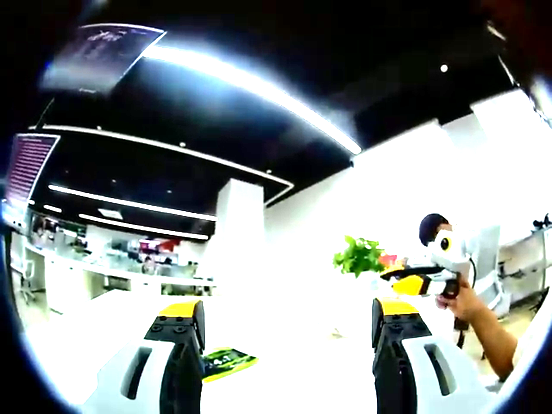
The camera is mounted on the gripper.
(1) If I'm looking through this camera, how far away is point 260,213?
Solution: roughly 3.39 m
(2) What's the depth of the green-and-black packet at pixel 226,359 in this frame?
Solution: roughly 0.24 m
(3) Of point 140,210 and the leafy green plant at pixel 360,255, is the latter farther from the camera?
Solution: nope
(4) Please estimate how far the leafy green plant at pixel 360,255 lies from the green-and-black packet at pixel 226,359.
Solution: roughly 0.95 m
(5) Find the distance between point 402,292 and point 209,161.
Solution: roughly 3.21 m
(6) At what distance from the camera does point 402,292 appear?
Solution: roughly 0.21 m
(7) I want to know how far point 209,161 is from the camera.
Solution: roughly 2.86 m
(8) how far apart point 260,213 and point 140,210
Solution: roughly 3.96 m
